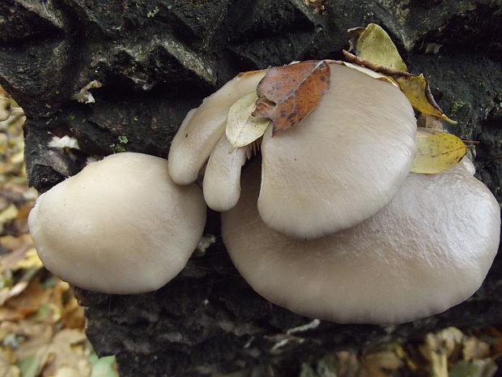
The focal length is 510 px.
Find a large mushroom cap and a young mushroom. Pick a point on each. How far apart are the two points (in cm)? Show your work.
Large mushroom cap: at (119, 225), depth ≈ 20.5 cm
Young mushroom: at (375, 251), depth ≈ 20.3 cm
Offset across the image ≈ 10.4 cm
Depth offset = 20.5 - 20.3 = 0.2 cm
Total distance = √(offset across the image² + depth offset²) = √(10.4² + 0.2²) = 10.4 cm
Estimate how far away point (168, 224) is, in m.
0.21
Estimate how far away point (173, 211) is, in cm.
21.5
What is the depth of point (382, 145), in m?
0.18
